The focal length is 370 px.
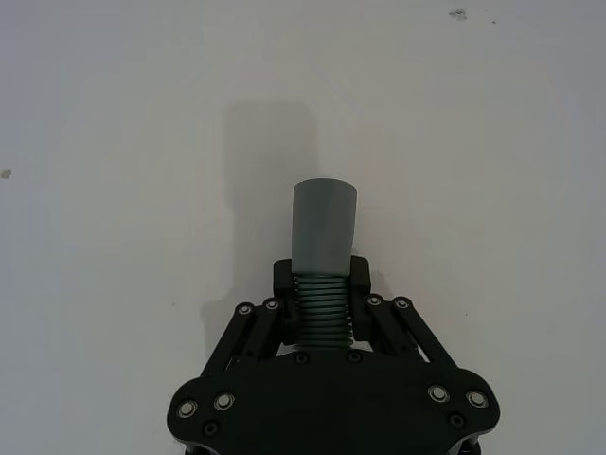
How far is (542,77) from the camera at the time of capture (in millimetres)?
206

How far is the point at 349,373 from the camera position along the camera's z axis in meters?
0.108

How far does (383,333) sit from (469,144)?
0.386 feet

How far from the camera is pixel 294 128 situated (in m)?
0.199

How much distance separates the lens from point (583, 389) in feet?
0.570

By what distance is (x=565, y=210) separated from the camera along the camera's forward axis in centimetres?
19.0

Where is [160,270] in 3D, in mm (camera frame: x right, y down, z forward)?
(-71, 21, 182)

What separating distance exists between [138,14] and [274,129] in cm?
10.7

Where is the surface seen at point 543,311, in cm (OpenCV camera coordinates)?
(11.7, 4.1, 18.1)

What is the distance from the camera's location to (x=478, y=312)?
0.181m

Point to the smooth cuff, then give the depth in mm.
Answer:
[325,225], 165 mm

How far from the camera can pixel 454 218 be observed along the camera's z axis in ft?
0.623

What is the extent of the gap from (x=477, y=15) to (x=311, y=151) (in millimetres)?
129

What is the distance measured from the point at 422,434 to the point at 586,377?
13.6 centimetres

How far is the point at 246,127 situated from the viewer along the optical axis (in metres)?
0.199
